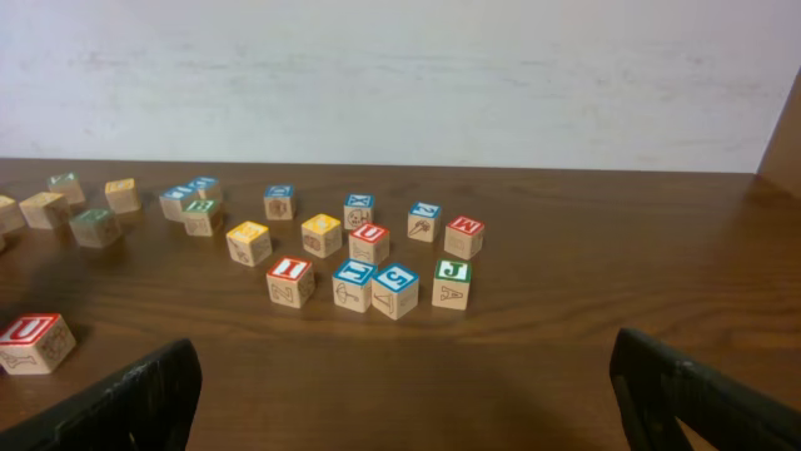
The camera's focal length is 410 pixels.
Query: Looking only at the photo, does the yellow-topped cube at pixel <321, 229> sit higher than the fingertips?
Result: Yes.
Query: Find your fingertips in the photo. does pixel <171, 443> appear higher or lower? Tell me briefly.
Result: Pixel <171, 443> is lower in the photo.
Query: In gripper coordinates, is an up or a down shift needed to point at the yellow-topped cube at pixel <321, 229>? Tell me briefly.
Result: You'd move down.
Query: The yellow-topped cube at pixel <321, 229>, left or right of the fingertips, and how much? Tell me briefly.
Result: Looks like 76 millimeters left.
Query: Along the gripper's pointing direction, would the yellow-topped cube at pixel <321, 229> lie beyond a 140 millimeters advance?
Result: yes
